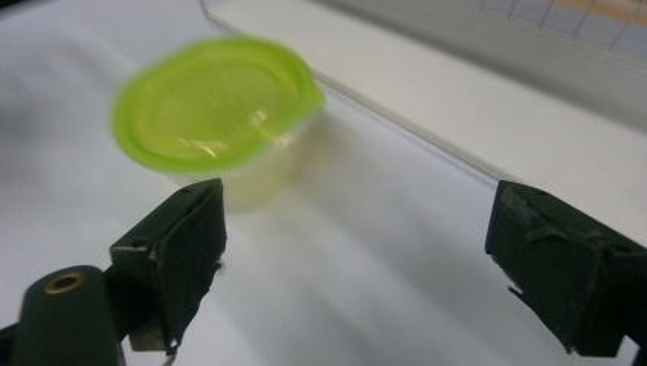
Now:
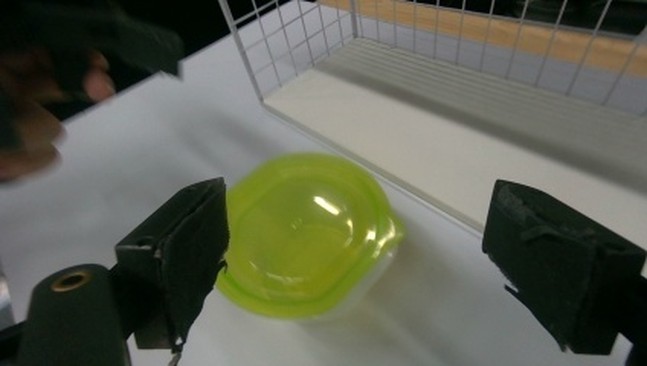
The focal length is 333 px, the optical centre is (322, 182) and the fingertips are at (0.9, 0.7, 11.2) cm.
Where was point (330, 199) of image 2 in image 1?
[255, 81]
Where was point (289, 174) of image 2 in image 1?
[214, 57]
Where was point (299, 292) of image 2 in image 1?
[209, 154]
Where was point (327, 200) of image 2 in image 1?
[251, 83]
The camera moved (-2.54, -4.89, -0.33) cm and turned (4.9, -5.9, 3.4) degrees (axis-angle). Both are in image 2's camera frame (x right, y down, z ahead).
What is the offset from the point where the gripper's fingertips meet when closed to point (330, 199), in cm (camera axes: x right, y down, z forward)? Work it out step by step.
In image 1: (255, 81)
Lens distortion: small
With the camera's turn undone = (255, 81) rotated by (-4.9, 5.9, -3.4) degrees = (286, 116)
Parallax in y = 116 - 199 = -83 px
Pixels from centre = 116 - 182 = -66 px
Depth = (focal length × move down - pixels from centre × move ahead) / parallax = (333 × (-4.89) - (-66) × (-0.33)) / (-83) = (-1628.37 - 21.78) / (-83) = -1650.15 / (-83) = 19.9 cm
Right of the camera = (x - centre x) × depth / focal length = (330 - 322) × 19.9 / 333 = 0.5 cm
Down from the camera = (y - centre y) × depth / focal length = (199 - 182) × 19.9 / 333 = 1.0 cm
From the fingertips = (right, down, depth) - fingertips = (0.5, 1.0, 19.9) - (0.9, 0.7, 11.2) = (-0.4, 0.3, 8.7) cm
Would closing now pinch that exact spot? no
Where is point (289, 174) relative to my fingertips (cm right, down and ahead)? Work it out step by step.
In image 1: (214, 57)
Lens distortion: small
With the camera's turn undone = (214, 57) rotated by (-4.9, 5.9, -3.4) degrees = (247, 97)
Parallax in y = 97 - 174 = -77 px
Pixels from centre = 97 - 182 = -85 px
Depth = (focal length × move down - pixels from centre × move ahead) / parallax = (333 × (-4.89) - (-85) × (-0.33)) / (-77) = (-1628.37 - 28.05) / (-77) = -1656.42 / (-77) = 21.5 cm
Right of the camera = (x - centre x) × depth / focal length = (289 - 322) × 21.5 / 333 = -2.1 cm
Down from the camera = (y - centre y) × depth / focal length = (174 - 182) × 21.5 / 333 = -0.5 cm
From the fingertips = (right, down, depth) - fingertips = (-2.1, -0.5, 21.5) - (0.9, 0.7, 11.2) = (-3.0, -1.2, 10.3) cm
Would closing now pinch that exact spot? no
